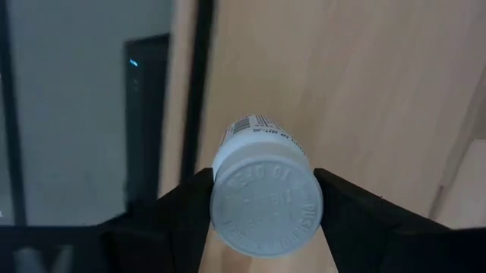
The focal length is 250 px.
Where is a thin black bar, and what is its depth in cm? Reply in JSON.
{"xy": [14, 154], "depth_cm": 39.6}
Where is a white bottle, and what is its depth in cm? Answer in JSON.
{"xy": [267, 194], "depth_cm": 9.1}
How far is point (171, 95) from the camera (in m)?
0.221
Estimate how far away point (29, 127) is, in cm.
38.4
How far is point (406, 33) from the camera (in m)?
0.169
